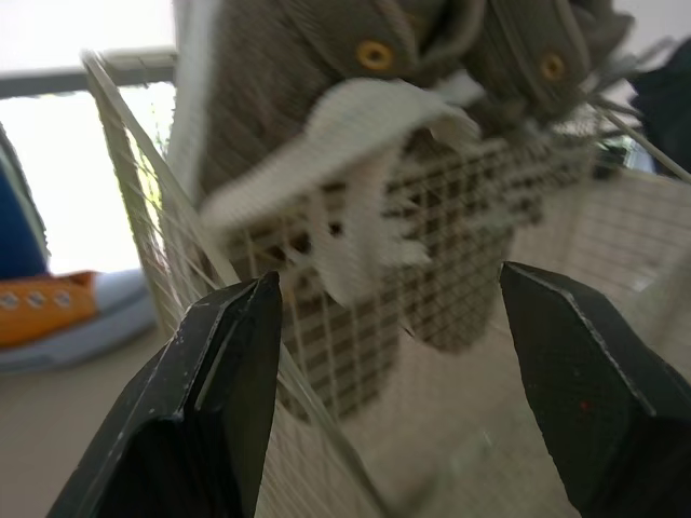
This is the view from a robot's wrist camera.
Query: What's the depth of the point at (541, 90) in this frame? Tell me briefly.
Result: The range from the camera to the point at (541, 90) is 6.5 in.
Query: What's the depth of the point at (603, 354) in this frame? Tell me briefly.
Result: The range from the camera to the point at (603, 354) is 2.5 in.
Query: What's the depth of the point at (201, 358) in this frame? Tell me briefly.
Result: The range from the camera to the point at (201, 358) is 2.5 in.
